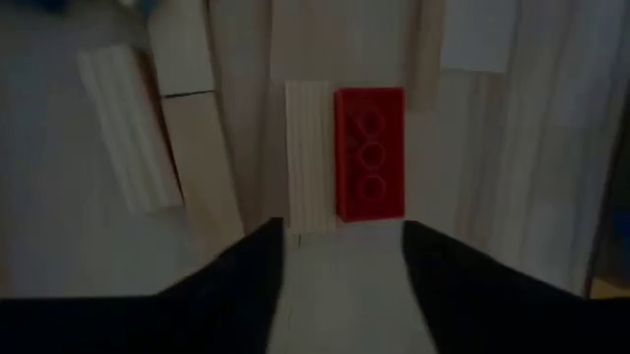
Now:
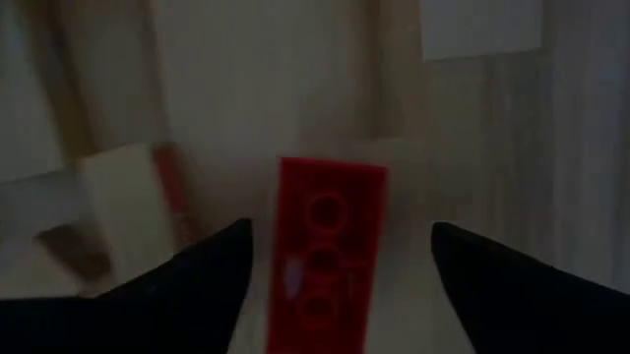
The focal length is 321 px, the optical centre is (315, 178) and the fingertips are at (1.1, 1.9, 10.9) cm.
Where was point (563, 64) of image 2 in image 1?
[516, 89]
